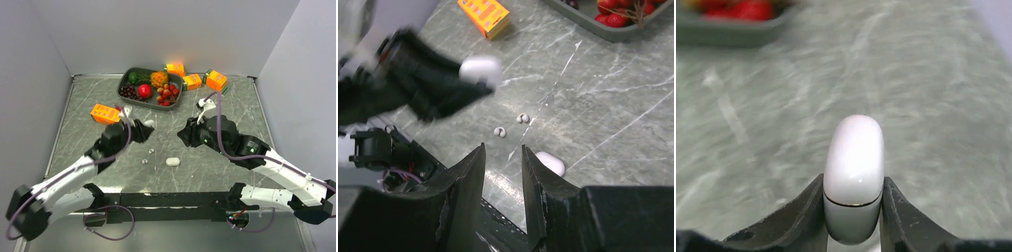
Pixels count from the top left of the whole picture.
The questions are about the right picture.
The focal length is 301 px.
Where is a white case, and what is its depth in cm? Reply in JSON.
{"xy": [853, 161], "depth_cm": 11.0}
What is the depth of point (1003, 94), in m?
0.610
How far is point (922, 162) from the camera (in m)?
0.437
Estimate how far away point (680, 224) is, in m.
0.274
